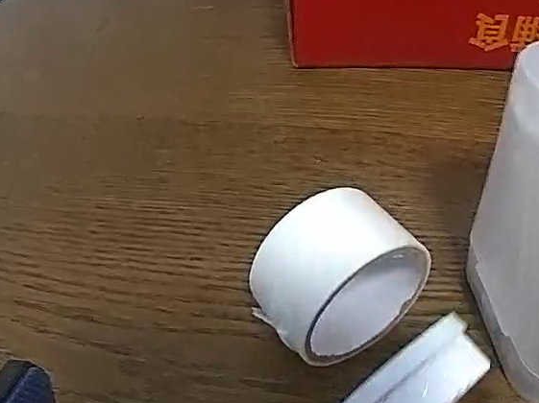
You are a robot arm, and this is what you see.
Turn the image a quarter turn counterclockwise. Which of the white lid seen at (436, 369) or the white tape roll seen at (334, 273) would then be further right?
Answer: The white lid.
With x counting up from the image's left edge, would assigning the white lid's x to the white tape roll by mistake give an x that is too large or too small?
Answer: Too large.
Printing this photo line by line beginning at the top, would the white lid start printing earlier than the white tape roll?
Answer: No.
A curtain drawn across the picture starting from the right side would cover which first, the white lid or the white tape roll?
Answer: The white lid.
